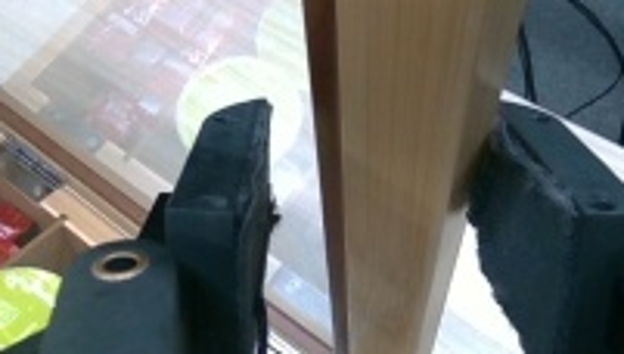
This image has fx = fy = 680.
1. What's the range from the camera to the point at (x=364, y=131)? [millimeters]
Roughly 85 mm.
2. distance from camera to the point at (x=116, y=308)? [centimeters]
Roughly 6.4 cm.
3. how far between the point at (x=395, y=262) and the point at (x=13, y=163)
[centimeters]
Roughly 22.7 cm.
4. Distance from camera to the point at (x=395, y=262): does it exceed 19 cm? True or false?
False.
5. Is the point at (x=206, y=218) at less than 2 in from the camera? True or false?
False.
